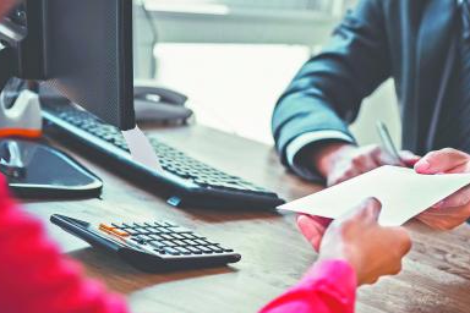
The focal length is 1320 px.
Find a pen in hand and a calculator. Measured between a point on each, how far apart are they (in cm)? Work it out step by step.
Pen in hand: pixel (389, 143), depth ≈ 176.2 cm
Calculator: pixel (151, 243), depth ≈ 136.8 cm
Gap across the image ≈ 30.6 cm
Depth gap = 176.2 − 136.8 = 39.4 cm
Distance = √(gap across the image² + depth gap²) = √(30.6² + 39.4²) = 49.9 cm
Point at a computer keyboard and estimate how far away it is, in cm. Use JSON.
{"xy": [173, 162], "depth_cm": 166.5}
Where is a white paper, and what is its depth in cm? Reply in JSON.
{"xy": [388, 191], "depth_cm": 139.6}
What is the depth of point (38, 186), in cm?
152.0
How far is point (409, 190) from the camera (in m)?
1.40
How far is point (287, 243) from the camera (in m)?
1.48
